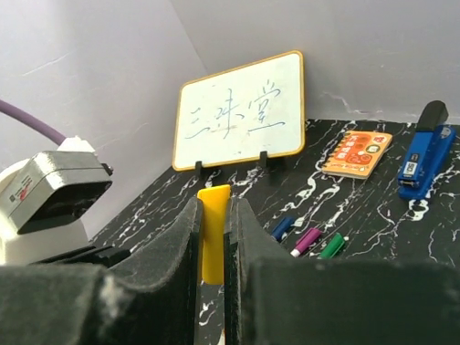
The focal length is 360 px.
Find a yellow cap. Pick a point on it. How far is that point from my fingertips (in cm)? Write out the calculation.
Where the fingertips would meet: at (218, 204), depth: about 14.9 cm
Yellow cap: at (214, 234), depth: about 14.1 cm
Forward = object depth - fingertip depth = 14.1 - 14.9 = -0.8 cm
Right of the fingertips: about -0.1 cm
Down from the fingertips: about 1.1 cm
Total distance = sqrt(forward^2 + right^2 + down^2) = sqrt((-0.8)^2 + (-0.1)^2 + 1.1^2) = 1.4 cm
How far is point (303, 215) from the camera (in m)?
0.529
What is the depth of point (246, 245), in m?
0.091
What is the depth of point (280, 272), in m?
0.034
